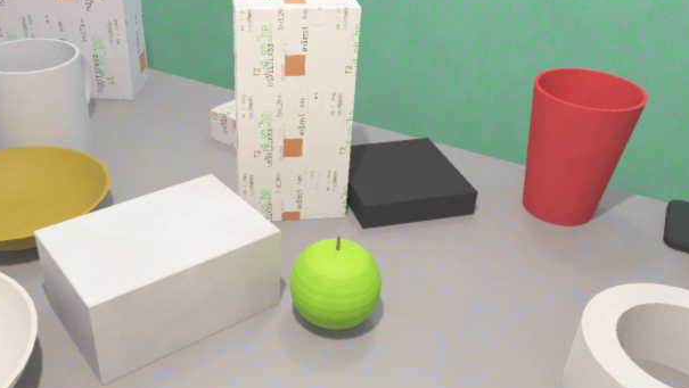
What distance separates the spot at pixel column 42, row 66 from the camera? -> around 62.9 centimeters
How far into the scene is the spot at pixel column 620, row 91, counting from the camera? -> around 57.7 centimeters
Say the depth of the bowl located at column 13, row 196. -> around 56.4 centimeters
